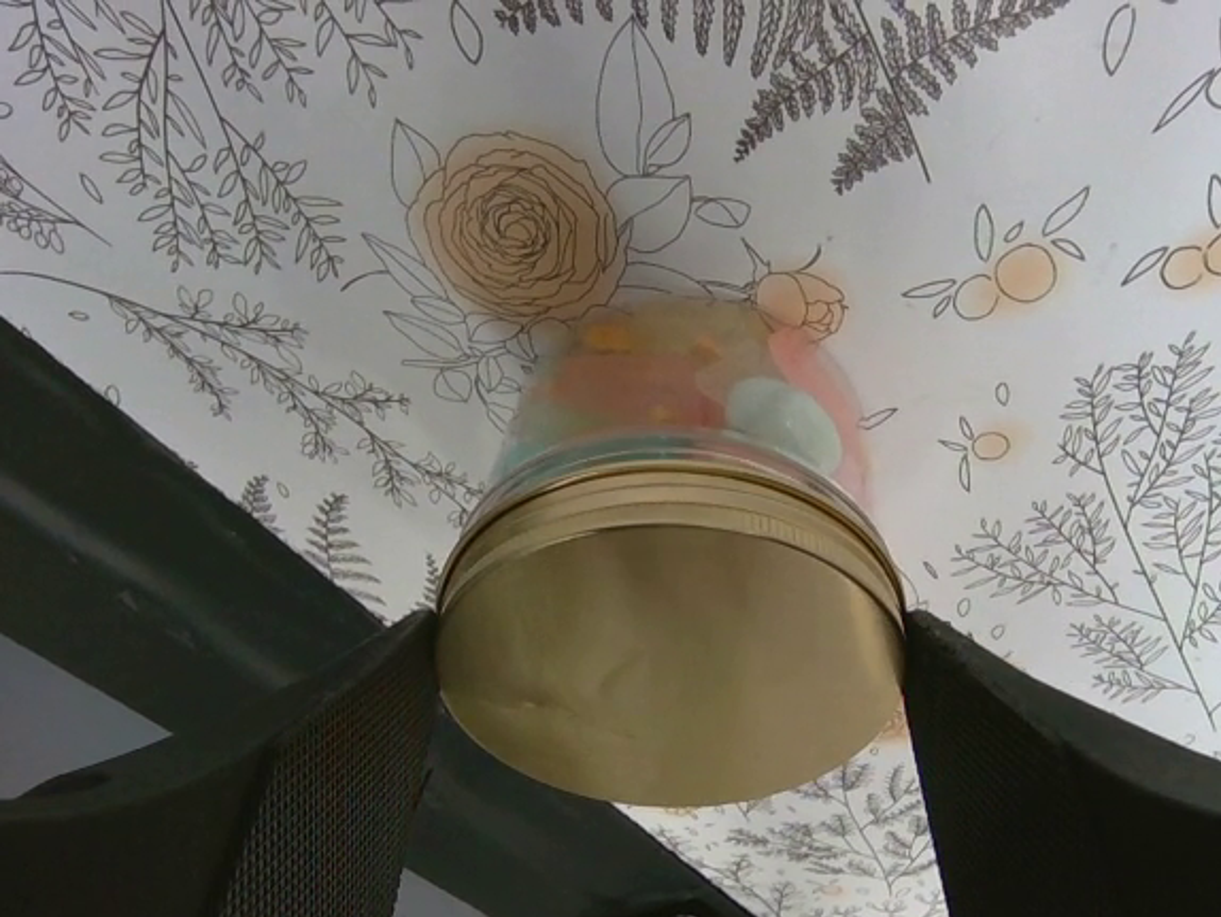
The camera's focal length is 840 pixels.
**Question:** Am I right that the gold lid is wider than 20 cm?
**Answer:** no

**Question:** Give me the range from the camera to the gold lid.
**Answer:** 13.4 cm

